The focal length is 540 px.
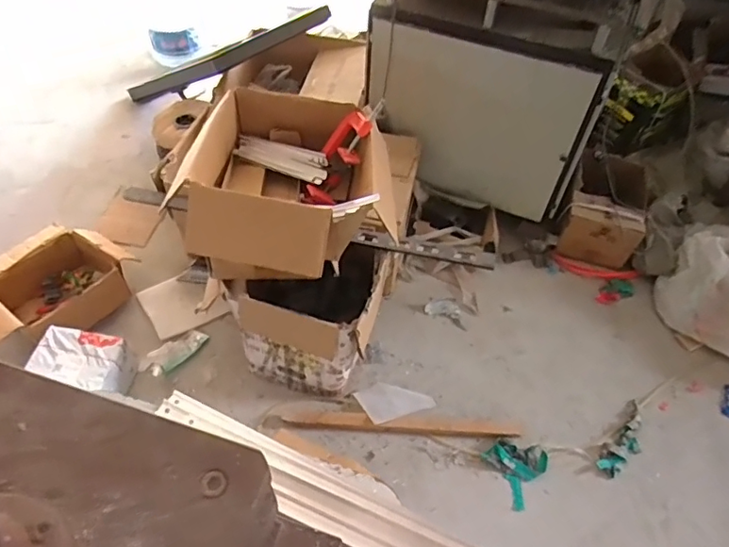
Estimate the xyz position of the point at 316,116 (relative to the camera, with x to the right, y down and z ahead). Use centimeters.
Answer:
(-12.1, -39.7, 136.0)

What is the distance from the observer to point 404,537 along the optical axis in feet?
1.74

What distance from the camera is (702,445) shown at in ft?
5.10

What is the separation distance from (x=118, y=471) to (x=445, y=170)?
1.76m

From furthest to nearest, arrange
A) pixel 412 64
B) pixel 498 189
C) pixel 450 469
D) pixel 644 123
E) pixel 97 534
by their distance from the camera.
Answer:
pixel 644 123 → pixel 498 189 → pixel 412 64 → pixel 450 469 → pixel 97 534

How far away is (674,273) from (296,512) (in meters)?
1.68

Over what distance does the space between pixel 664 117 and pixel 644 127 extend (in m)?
0.10

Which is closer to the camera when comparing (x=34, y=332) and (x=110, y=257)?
(x=34, y=332)

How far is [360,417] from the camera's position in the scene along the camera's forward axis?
5.018 feet

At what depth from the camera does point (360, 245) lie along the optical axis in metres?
1.55

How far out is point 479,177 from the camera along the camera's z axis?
1905mm

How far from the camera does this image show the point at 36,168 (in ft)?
7.09

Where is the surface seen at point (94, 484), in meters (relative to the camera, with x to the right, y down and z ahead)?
(-0.154, 0.120, 0.306)

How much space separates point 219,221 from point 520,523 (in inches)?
42.38

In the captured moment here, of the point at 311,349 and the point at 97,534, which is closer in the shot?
the point at 97,534

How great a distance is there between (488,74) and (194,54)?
65.59 inches

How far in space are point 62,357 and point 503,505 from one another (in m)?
1.24

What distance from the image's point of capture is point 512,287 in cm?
194.8

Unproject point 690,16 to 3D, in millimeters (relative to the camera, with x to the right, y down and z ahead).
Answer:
(1332, -1049, 2212)

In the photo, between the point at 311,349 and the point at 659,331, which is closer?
the point at 311,349

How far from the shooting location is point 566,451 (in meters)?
1.52

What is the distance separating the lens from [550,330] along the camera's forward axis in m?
1.86

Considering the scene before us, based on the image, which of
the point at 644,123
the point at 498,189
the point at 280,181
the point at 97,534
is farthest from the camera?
the point at 644,123
